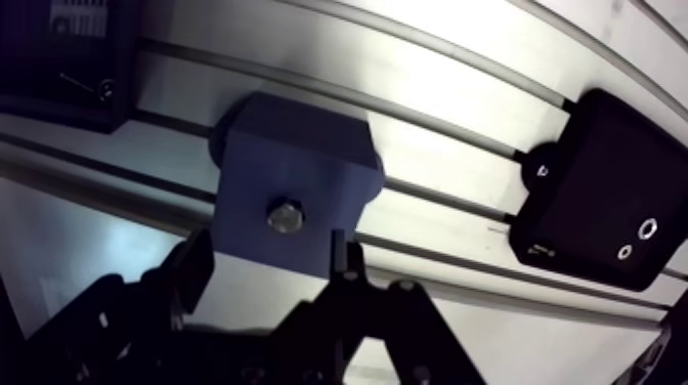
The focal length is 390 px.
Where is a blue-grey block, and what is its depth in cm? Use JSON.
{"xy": [299, 157], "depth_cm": 18.4}
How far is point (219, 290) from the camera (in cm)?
30.7
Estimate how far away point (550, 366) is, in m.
0.38
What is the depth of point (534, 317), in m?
0.33
